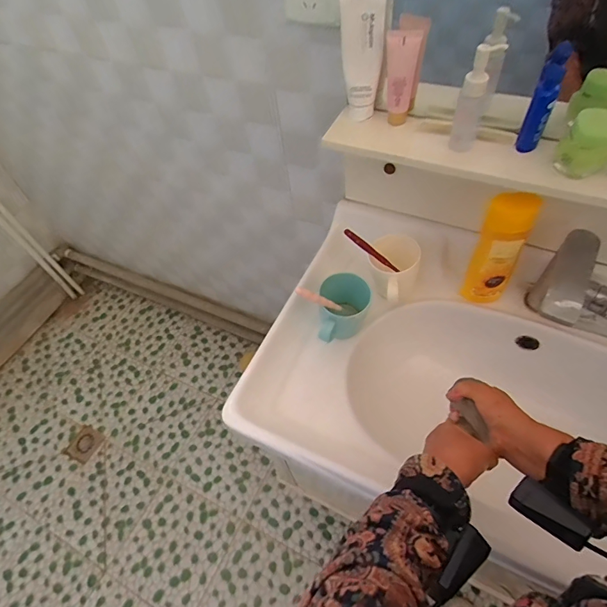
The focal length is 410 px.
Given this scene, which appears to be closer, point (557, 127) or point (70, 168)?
point (557, 127)

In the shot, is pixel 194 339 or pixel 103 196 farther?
pixel 194 339

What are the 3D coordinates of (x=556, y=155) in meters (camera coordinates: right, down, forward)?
(0.320, -0.186, 0.518)

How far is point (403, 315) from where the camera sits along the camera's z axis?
0.73 m

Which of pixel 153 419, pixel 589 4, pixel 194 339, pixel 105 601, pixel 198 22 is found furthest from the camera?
pixel 194 339

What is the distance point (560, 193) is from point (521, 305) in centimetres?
24.3

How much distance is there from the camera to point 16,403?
1603mm

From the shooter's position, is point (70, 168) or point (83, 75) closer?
point (83, 75)

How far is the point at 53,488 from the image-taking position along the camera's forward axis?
1.41 m

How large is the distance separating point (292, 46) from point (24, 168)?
1.26 metres

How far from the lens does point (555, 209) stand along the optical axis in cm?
54.9

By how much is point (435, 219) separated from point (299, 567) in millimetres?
1060

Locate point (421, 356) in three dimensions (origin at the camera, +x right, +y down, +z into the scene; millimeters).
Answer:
(214, 96, 745)

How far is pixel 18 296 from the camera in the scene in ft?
5.36

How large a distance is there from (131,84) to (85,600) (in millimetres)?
1400

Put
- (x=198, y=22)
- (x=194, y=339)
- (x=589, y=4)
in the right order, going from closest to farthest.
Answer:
(x=198, y=22) < (x=589, y=4) < (x=194, y=339)

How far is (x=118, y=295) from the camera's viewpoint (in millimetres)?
1839

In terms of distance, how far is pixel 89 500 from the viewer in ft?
4.50

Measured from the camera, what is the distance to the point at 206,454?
1.40 m

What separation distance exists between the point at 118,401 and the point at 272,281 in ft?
2.73

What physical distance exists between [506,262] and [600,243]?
0.13 m

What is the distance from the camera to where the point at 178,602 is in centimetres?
117.1

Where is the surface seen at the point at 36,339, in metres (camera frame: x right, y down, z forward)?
(-1.138, 0.154, 1.753)
